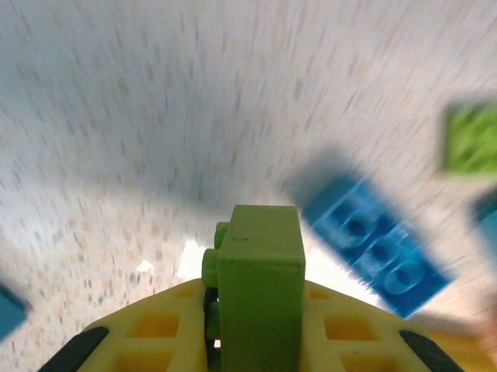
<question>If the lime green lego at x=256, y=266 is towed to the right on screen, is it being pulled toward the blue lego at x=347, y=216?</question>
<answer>Yes</answer>
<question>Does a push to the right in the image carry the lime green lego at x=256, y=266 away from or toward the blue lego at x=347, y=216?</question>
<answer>Toward</answer>
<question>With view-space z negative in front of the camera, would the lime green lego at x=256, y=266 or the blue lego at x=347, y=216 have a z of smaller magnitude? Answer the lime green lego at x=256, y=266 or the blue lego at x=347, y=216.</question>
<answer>The lime green lego</answer>
